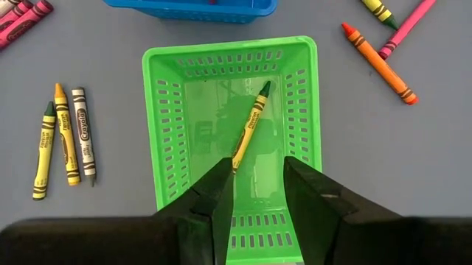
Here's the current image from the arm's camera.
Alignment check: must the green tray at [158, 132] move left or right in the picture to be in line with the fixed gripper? right
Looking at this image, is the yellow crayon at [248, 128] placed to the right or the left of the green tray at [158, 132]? right
